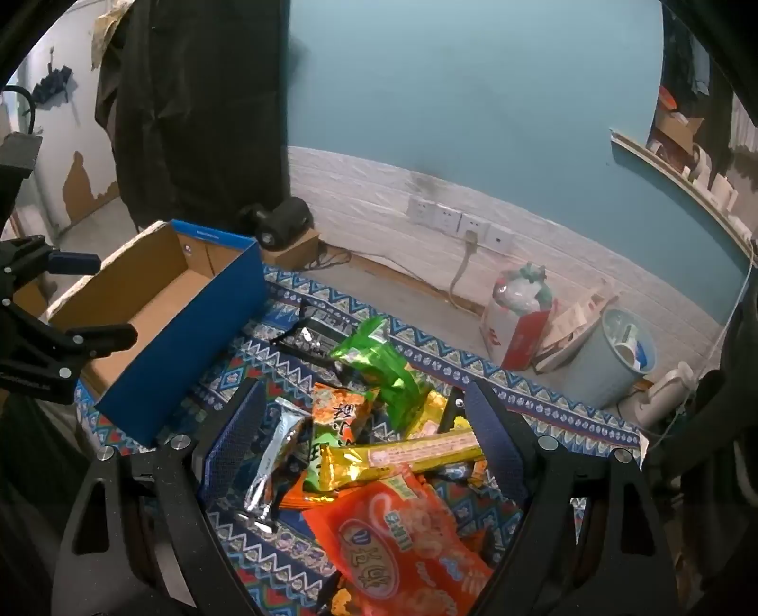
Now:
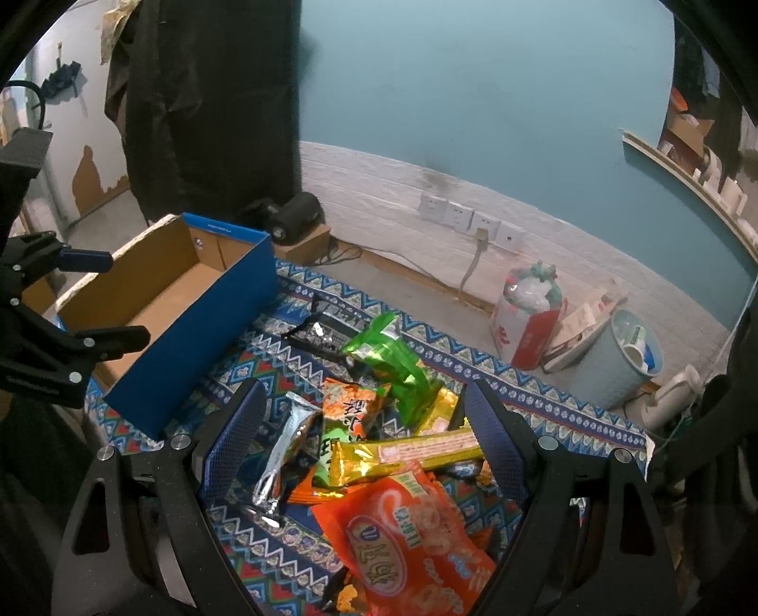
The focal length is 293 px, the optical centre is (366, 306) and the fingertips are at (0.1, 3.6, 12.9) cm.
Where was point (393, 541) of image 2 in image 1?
[385, 544]
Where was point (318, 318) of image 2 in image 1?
[306, 323]
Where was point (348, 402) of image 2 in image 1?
[337, 407]
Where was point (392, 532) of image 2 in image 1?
[383, 535]
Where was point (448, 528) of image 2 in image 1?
[440, 531]
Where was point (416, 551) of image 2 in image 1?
[407, 554]
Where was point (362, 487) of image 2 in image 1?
[353, 491]
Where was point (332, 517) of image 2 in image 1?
[324, 521]
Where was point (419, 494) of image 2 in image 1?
[409, 497]
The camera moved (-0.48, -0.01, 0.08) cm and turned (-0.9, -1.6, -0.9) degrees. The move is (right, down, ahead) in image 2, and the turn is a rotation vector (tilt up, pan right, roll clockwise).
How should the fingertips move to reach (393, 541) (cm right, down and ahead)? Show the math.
In image 1: (385, 544)
Lens distortion: too large to triangulate
Depth by eye ≈ 16.2 cm
Right of the camera ≈ 2.0 cm
Down from the camera ≈ 17.1 cm
Offset = (right, down, depth) - fingertips = (2.0, 17.1, 16.2) - (0.1, 3.6, 12.9) = (1.9, 13.5, 3.3) cm
Between the fingers? no
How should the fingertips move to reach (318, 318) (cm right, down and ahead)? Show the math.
In image 1: (306, 323)
Lens distortion: small
Corrected for the turn = (306, 323) rotated by (0.9, 1.6, 0.9) degrees = (314, 317)
Shift in x = 314 - 318 = -4 px, too small to triangulate
Depth by eye ≈ 36.6 cm
Right of the camera = (x - centre x) × depth / focal length = (318 - 366) × 36.6 / 293 = -6.0 cm
Down from the camera = (y - centre y) × depth / focal length = (318 - 306) × 36.6 / 293 = 1.5 cm
Offset = (right, down, depth) - fingertips = (-6.0, 1.5, 36.6) - (0.1, 3.6, 12.9) = (-6.1, -2.1, 23.7) cm
Between the fingers? no
